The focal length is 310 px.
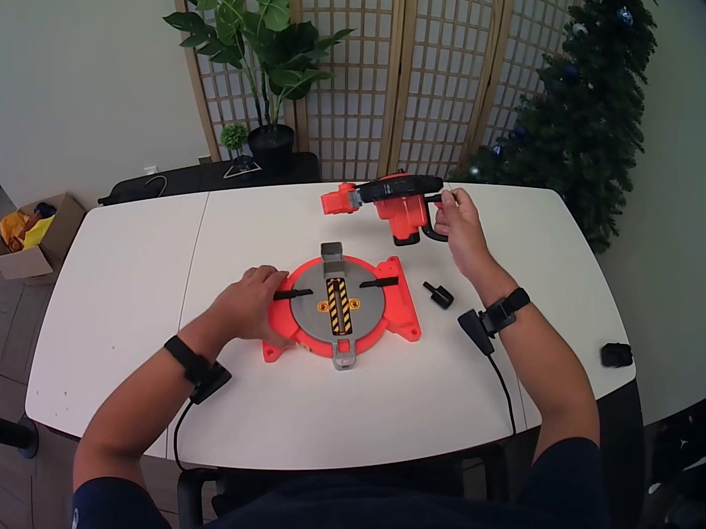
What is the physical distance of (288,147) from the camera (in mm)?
1138

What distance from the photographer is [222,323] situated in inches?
14.64

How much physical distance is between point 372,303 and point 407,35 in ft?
3.36

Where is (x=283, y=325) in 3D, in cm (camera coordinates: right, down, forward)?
(-10.7, 9.4, 46.4)

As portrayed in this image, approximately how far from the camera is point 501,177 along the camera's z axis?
1.09m

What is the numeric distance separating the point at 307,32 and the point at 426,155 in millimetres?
782

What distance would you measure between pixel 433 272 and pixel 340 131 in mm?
908

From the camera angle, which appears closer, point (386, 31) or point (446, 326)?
point (446, 326)

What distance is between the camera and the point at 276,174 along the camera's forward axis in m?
1.19

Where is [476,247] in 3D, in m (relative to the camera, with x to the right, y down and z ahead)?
(0.168, -0.022, 0.397)

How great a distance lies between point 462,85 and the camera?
1106 mm

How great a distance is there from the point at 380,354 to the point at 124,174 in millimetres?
1475

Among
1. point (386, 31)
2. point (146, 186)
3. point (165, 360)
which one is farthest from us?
point (146, 186)

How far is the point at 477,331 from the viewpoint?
1.347 feet

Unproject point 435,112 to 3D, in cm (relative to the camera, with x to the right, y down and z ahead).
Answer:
(37.6, -65.3, 119.9)

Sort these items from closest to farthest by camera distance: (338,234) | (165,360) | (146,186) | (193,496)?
(165,360), (193,496), (338,234), (146,186)

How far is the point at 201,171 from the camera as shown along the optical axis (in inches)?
49.48

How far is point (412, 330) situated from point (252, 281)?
0.875 ft

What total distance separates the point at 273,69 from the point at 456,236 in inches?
32.55

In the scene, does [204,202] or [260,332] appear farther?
[204,202]

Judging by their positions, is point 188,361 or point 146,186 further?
point 146,186

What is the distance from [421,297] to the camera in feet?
1.81

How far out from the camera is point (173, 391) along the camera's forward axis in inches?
11.96
